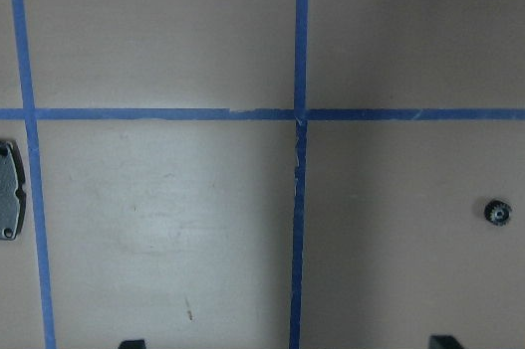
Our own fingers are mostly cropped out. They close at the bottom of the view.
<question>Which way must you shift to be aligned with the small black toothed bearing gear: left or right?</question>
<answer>right</answer>
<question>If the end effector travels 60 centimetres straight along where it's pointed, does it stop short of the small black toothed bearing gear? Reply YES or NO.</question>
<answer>NO</answer>
